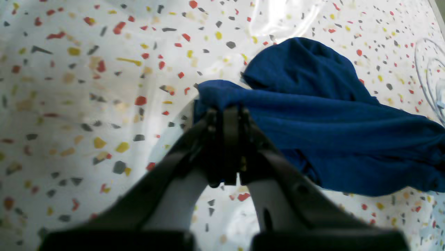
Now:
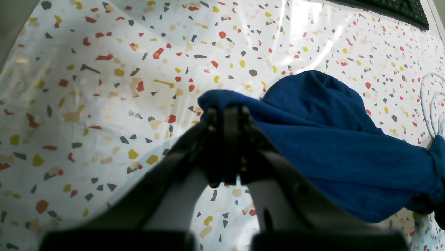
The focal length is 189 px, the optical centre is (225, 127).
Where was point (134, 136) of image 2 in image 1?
[98, 122]
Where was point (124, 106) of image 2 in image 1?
[84, 89]
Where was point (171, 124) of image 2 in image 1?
[141, 107]
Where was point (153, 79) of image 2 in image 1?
[116, 57]
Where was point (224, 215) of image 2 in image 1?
[209, 203]
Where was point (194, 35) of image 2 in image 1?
[161, 6]
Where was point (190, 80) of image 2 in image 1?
[159, 56]
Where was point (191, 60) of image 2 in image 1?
[159, 34]
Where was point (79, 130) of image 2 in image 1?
[32, 120]
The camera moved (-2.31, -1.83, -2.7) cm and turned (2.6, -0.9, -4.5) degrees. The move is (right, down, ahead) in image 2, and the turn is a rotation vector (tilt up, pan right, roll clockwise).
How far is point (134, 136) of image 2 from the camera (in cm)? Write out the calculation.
Match in image 1: (98, 122)
Lens distortion: small
Without the rotation = (98, 122) rotated by (-2.6, 0.9, 4.5) degrees = (103, 121)
Disparity in x = 103 - 134 = -31 px
Pixels from centre = 103 - 225 = -122 px
Depth = (focal length * move right - pixels from centre * move ahead) / disparity = (189 * (-2.31) - (-122) * (-2.7)) / (-31) = (-436.59 - 329.4) / (-31) = -765.99 / (-31) = 24.7 cm
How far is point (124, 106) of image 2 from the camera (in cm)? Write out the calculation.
Match in image 1: (84, 89)
Lens distortion: small
Without the rotation = (84, 89) rotated by (-2.6, 0.9, 4.5) degrees = (93, 88)
Disparity in x = 93 - 124 = -31 px
Pixels from centre = 93 - 225 = -132 px
Depth = (focal length * move right - pixels from centre * move ahead) / disparity = (189 * (-2.31) - (-132) * (-2.7)) / (-31) = (-436.59 - 356.4) / (-31) = -792.99 / (-31) = 25.6 cm
